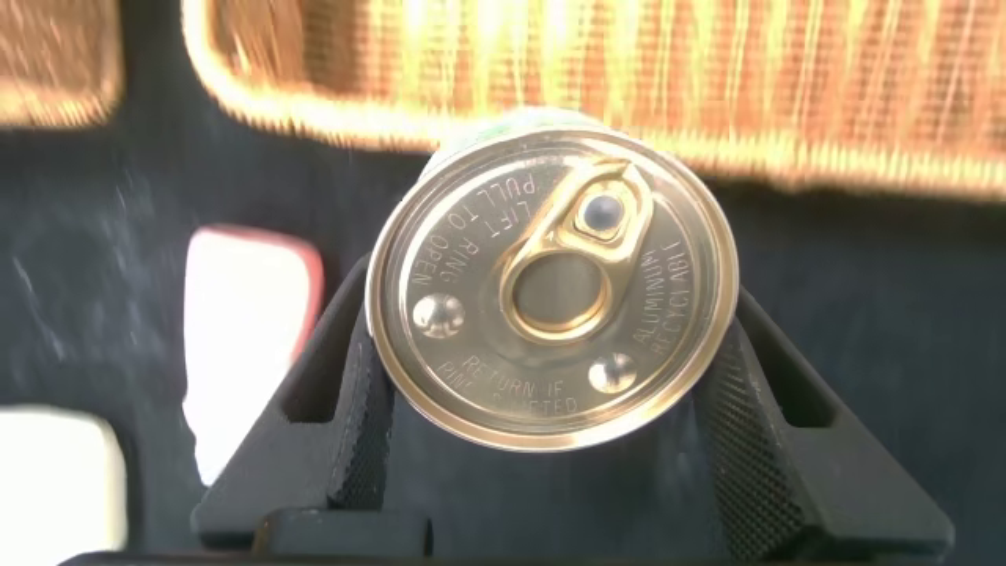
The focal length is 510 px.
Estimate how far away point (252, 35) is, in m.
0.171
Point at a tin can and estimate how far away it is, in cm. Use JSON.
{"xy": [554, 283], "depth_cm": 9.6}
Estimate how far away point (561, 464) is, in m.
0.246
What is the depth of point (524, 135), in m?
0.087
